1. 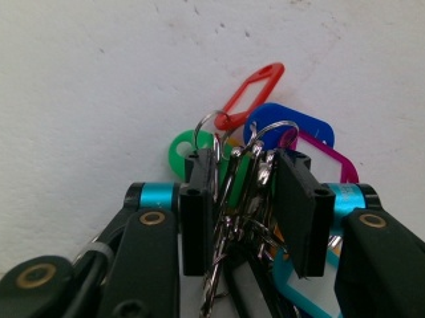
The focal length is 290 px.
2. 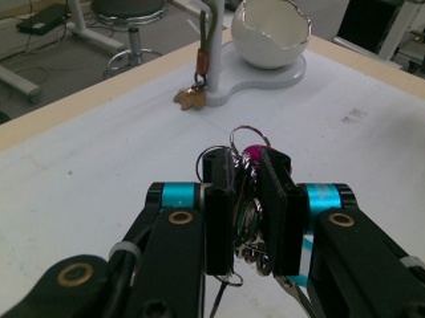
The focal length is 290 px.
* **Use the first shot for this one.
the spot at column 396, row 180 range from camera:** 5.4 inches
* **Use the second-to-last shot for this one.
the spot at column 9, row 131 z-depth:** 4.8 inches
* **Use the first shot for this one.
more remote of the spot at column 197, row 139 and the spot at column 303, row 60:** the spot at column 303, row 60
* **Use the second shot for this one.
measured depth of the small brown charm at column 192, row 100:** 17.6 inches
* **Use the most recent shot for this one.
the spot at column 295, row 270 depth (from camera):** 3.3 inches
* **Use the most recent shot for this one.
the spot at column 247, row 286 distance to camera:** 10.6 inches
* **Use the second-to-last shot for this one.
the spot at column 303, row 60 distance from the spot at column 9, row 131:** 5.7 inches
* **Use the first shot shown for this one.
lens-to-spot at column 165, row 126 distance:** 5.1 inches
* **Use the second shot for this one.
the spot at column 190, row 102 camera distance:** 17.6 inches
